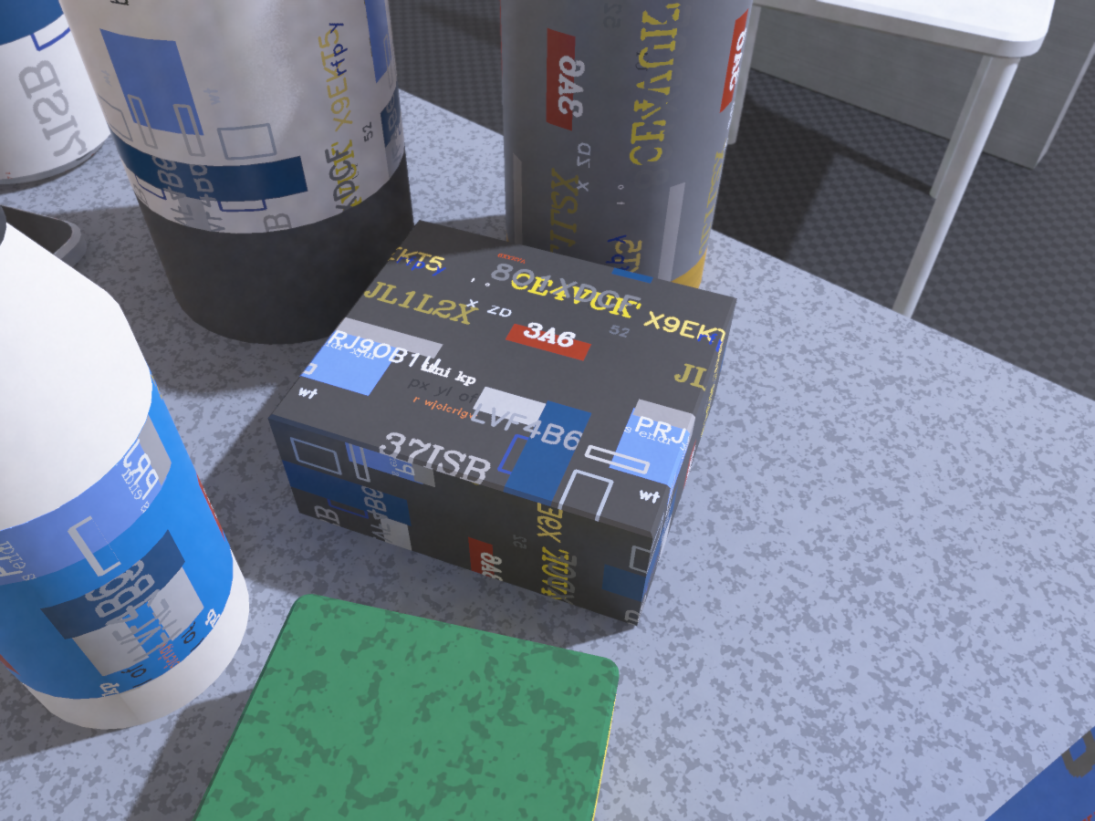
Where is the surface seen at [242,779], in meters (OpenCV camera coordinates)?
(-0.051, 0.061, 0.151)

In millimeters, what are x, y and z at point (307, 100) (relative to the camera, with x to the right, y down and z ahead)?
(-56, -72, 213)

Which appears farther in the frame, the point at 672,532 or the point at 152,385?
the point at 672,532

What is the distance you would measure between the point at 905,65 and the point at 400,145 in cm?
165.8

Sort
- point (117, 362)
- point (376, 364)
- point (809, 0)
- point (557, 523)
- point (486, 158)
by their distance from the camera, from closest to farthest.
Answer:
point (117, 362)
point (557, 523)
point (376, 364)
point (486, 158)
point (809, 0)

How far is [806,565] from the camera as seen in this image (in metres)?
0.217

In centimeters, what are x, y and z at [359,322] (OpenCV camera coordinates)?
(-4.4, -2.1, 21.6)

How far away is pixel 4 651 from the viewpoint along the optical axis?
16.5cm

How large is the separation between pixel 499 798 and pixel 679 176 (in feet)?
0.509

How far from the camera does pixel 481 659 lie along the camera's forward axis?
166 millimetres

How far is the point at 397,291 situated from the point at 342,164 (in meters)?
0.037

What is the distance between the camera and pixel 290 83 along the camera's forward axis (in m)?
0.208

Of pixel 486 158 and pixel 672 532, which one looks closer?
pixel 672 532

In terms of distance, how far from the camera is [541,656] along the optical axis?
166mm

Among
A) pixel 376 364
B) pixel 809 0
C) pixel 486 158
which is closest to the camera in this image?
pixel 376 364

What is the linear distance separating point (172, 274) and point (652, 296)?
13.7 centimetres

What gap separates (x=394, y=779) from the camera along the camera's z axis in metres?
0.151

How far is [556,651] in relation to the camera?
167 mm

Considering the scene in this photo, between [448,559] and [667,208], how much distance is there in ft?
0.350

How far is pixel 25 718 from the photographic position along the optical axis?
190mm

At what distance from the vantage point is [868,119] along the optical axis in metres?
1.736

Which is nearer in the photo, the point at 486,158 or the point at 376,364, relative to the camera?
the point at 376,364
